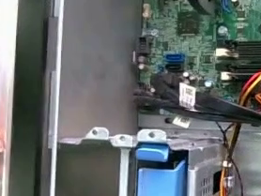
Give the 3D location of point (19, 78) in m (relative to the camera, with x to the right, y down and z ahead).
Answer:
(-0.063, -0.011, 0.226)

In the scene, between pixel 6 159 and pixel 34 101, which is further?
pixel 6 159

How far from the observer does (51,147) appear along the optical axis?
0.727ft

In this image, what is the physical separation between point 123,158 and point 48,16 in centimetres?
9.3

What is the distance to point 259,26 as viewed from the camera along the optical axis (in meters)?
0.317

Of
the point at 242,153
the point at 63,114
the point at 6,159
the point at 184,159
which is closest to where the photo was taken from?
the point at 184,159

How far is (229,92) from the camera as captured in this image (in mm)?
326

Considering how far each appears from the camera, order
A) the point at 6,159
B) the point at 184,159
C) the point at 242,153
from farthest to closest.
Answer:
the point at 6,159, the point at 242,153, the point at 184,159

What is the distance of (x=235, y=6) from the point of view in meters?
0.329

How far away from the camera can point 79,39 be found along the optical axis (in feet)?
0.898

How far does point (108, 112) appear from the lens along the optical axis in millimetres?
316

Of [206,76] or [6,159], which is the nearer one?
[206,76]

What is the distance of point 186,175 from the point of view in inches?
8.28

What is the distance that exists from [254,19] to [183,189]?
0.186m

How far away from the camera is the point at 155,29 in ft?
1.183

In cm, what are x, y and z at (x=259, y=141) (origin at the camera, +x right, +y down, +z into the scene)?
(11.7, 3.9, 32.5)

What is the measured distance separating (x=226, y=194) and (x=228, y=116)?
5.9cm

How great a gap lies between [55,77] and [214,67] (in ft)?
0.534

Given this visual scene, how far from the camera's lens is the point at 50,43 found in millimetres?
225

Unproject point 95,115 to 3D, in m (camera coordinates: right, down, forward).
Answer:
(-0.026, 0.014, 0.297)

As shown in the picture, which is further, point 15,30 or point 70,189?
point 70,189

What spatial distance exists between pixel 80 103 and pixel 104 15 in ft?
0.259
